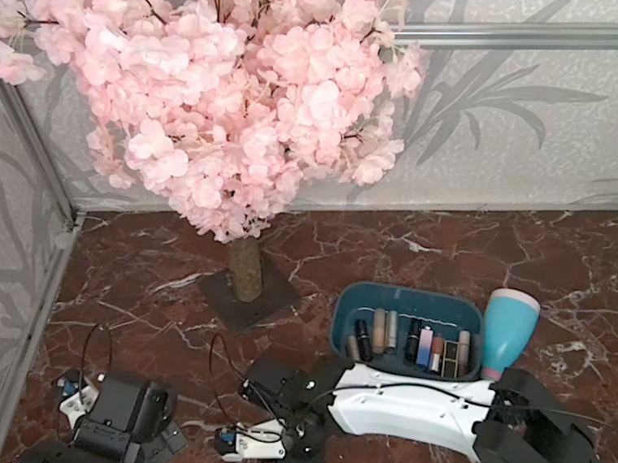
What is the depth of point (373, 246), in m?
1.175
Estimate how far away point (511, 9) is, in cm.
95.8
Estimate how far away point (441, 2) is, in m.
0.944
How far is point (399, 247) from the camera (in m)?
1.173
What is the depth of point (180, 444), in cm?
69.9
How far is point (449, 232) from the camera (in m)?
1.200
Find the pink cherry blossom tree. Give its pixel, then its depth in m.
(280, 66), 0.675 m
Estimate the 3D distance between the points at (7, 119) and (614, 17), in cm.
104.3
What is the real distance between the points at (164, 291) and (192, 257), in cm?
9.0
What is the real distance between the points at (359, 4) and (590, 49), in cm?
55.4
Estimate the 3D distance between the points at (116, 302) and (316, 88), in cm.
63.8
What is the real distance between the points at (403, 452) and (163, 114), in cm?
59.5
